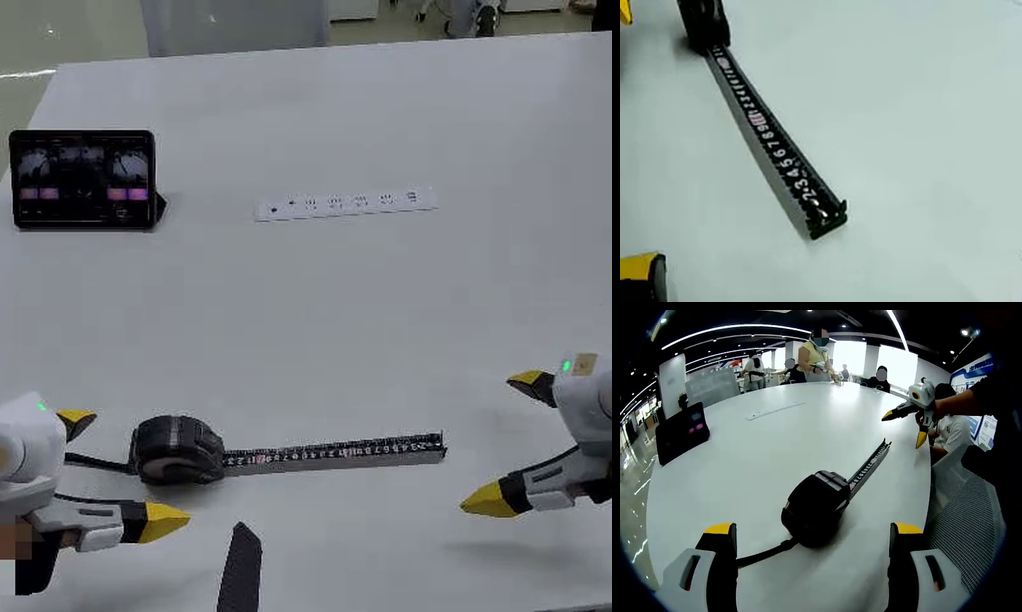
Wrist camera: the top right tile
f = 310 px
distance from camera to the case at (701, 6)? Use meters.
0.291 m
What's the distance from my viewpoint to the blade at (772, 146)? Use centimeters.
21.3 cm
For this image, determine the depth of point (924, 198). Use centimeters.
18.8 cm
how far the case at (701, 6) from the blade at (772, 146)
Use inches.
7.6 in
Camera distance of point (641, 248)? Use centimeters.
17.9 cm
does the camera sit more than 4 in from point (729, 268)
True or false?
True
